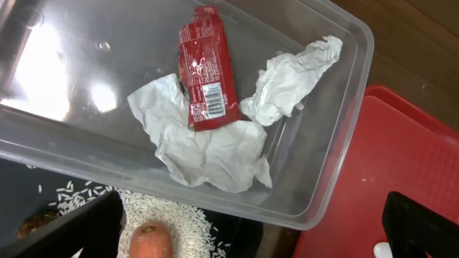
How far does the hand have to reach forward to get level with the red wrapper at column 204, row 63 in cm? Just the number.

17.2

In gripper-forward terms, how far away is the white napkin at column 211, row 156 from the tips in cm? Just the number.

14.3

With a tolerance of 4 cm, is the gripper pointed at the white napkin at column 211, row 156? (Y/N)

N

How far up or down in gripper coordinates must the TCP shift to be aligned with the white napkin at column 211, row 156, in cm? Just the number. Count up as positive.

-8.2

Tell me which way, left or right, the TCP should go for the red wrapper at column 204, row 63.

left

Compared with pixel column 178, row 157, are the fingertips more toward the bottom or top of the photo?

bottom

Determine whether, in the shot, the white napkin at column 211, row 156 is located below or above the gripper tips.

above

